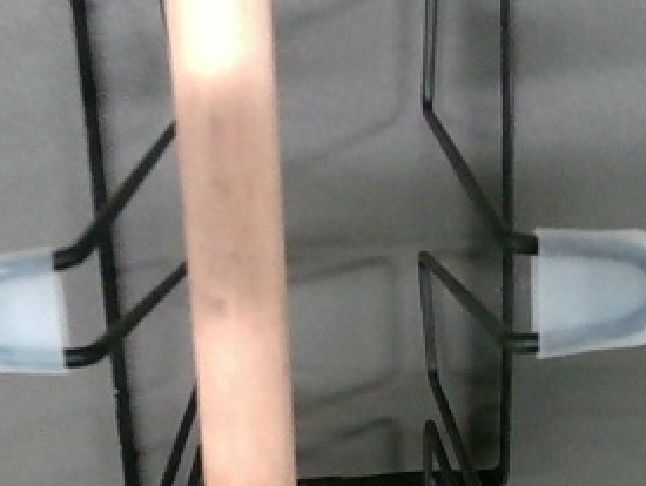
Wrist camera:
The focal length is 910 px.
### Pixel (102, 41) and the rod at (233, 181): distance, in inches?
I get 7.4 inches.

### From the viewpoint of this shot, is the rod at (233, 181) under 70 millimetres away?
no

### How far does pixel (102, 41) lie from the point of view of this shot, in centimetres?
I'd say 28.9 centimetres.

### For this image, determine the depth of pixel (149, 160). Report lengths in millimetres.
Approximately 297 millimetres.

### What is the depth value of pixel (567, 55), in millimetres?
Maybe 288 millimetres.

